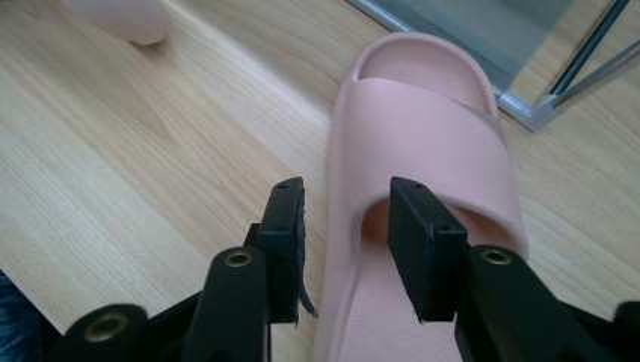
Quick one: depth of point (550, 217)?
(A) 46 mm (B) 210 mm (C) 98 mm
B
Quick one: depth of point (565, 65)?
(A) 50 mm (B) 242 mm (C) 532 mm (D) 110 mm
B
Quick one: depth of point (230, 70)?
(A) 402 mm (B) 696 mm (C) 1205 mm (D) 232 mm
D
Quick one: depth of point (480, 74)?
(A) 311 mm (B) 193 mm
B
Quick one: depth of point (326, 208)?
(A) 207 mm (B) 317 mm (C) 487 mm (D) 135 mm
A
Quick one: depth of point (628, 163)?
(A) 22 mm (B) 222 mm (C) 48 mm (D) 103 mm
B
